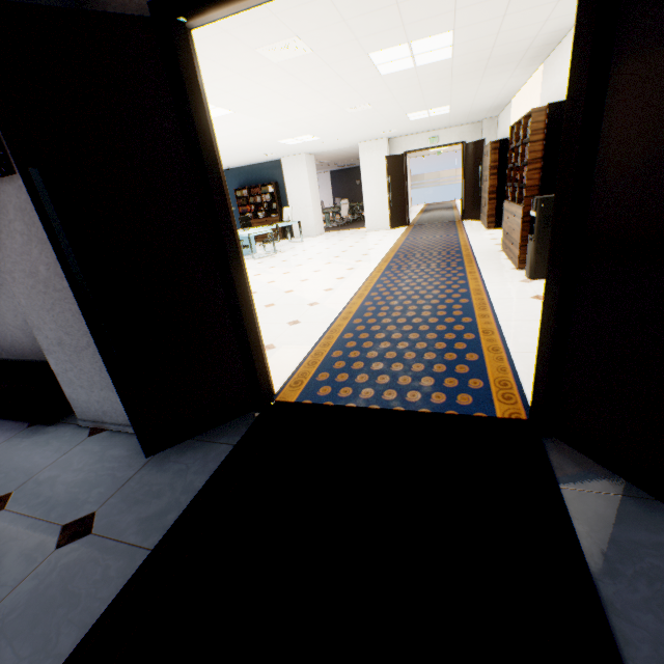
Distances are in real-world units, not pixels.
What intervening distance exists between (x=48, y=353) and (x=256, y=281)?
4.75 metres

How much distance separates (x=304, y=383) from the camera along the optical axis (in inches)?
115

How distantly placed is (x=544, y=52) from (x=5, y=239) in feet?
22.6

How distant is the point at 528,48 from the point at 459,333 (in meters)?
4.38

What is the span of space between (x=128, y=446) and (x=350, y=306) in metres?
3.11

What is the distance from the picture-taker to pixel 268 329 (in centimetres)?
432

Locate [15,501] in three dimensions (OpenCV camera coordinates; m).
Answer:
(-1.99, 1.06, 2.08)

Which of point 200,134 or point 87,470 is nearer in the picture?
point 200,134

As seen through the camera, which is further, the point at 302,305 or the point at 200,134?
the point at 302,305

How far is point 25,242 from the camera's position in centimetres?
211

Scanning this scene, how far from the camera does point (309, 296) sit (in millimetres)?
5500

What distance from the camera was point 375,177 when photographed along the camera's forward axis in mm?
11898

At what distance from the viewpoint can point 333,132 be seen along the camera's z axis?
8875 millimetres

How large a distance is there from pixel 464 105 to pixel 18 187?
29.2 feet

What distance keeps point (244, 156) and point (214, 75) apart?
747 cm

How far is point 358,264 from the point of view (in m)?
7.37

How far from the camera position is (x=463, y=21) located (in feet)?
11.6

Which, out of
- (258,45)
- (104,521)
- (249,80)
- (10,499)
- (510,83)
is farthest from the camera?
(510,83)

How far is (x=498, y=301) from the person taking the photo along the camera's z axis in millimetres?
4156

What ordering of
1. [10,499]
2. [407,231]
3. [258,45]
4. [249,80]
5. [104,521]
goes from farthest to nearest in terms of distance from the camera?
[407,231], [249,80], [258,45], [10,499], [104,521]

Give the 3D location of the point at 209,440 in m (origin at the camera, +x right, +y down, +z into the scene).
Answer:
(-0.88, 0.78, 2.38)

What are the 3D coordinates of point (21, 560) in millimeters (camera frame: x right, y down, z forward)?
(-1585, 1167, 1693)

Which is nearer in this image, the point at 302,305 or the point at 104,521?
the point at 104,521
